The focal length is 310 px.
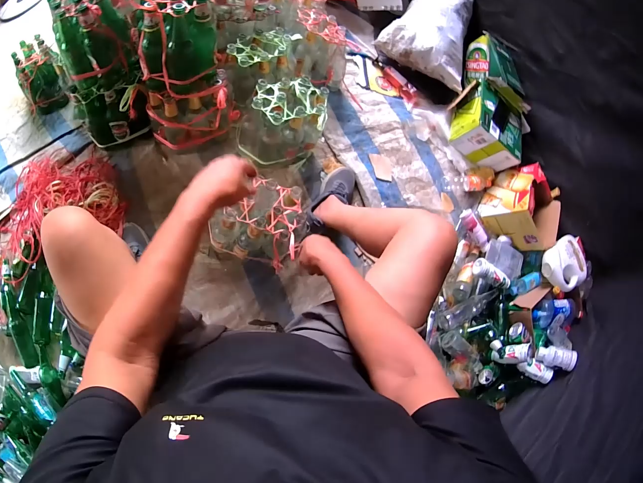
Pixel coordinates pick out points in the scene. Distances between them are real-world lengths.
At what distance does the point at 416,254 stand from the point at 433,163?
803mm

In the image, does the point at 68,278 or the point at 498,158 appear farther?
the point at 498,158

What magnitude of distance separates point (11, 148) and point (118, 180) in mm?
567

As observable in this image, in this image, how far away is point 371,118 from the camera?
112.1cm

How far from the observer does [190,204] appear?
38.8 cm

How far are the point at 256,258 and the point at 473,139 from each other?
3.095ft

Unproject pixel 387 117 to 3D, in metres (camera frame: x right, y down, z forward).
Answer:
(0.286, -0.487, 1.141)

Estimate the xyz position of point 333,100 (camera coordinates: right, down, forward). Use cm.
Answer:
(6.6, -52.7, 107.2)

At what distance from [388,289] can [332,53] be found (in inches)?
32.28

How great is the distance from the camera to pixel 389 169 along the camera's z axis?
3.594 ft

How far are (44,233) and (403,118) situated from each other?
4.132ft

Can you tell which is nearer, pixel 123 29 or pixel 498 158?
pixel 123 29

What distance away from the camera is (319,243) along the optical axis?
59.1cm

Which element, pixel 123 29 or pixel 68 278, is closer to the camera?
pixel 68 278

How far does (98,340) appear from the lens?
10.61 inches

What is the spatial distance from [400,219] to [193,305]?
0.614m

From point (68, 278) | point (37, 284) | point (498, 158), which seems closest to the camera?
point (68, 278)

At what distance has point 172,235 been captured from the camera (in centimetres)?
35.7

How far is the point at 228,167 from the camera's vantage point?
44.7cm

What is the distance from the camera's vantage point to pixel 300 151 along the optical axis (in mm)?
949

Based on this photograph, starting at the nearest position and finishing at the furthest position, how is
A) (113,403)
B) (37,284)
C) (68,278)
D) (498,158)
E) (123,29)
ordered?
(113,403), (68,278), (123,29), (37,284), (498,158)

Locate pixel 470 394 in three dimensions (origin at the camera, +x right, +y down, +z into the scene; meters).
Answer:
(0.552, 0.519, 0.879)

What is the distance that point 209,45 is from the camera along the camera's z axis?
57.9 cm
